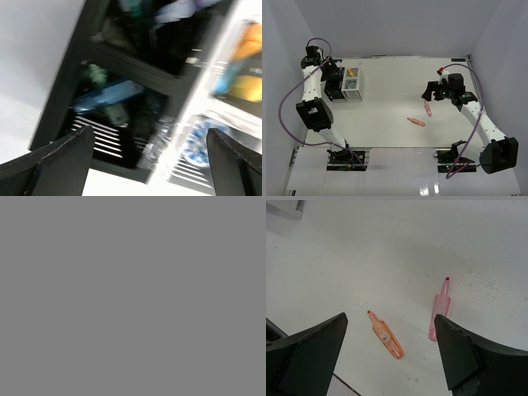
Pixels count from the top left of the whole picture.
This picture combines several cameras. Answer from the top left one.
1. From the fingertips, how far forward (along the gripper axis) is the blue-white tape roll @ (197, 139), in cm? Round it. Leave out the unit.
6
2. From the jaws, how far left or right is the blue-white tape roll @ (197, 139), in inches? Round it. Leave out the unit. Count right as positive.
2
